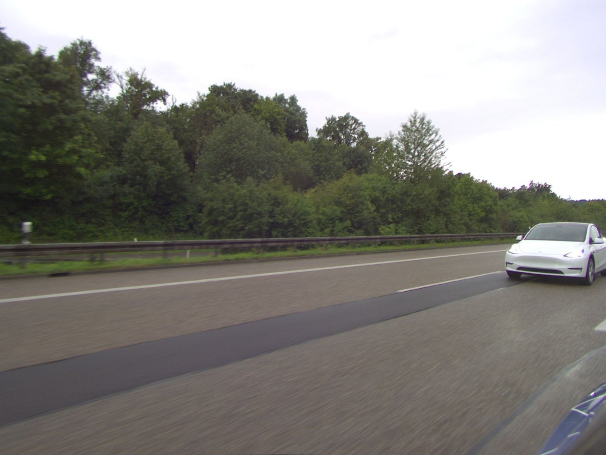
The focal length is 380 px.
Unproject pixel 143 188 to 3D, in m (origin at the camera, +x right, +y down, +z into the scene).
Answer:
(-13.31, -3.11, 30.65)

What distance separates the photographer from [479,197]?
136 ft

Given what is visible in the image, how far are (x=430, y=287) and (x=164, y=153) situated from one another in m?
26.9

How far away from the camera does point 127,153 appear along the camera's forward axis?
3051 centimetres

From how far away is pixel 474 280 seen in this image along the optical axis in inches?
404

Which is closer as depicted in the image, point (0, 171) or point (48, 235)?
point (0, 171)

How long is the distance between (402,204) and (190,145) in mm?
39613

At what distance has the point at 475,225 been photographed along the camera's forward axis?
121ft

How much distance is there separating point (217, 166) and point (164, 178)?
608 cm

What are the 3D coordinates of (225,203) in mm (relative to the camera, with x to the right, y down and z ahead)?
(-3838, -1141, 18398)

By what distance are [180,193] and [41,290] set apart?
26234 mm

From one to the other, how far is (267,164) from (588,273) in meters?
29.7

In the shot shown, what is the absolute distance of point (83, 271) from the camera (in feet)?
33.4

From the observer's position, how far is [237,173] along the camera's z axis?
3857 cm

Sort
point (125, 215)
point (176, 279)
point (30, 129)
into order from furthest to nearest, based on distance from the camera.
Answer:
point (125, 215) → point (30, 129) → point (176, 279)

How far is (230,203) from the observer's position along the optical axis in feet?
60.4

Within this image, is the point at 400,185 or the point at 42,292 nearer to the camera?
the point at 42,292

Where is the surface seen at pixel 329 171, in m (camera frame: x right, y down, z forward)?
(3.49, -7.09, 49.89)

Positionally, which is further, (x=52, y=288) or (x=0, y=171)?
(x=0, y=171)

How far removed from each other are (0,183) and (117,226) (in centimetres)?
832

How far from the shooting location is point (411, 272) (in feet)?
38.1

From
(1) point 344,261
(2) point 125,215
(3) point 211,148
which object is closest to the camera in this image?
(1) point 344,261

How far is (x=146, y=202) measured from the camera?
3058 centimetres
